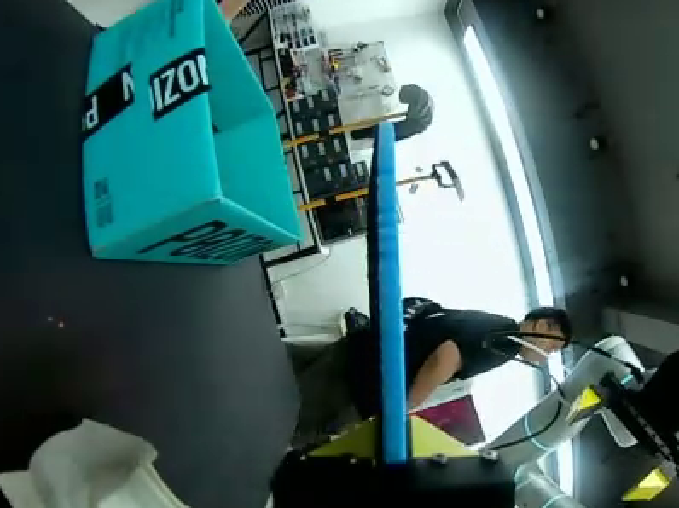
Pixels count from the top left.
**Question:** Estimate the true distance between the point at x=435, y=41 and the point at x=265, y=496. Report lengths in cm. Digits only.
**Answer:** 411

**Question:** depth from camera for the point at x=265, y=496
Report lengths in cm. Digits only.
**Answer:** 48

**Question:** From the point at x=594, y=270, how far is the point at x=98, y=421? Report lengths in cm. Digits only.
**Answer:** 383

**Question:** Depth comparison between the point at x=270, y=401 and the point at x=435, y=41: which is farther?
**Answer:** point at x=435, y=41

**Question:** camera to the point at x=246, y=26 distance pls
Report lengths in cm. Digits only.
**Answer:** 302

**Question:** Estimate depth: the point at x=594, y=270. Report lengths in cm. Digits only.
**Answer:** 293

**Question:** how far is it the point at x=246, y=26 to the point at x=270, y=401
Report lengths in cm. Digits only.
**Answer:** 360

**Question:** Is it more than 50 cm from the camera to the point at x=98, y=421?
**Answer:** No

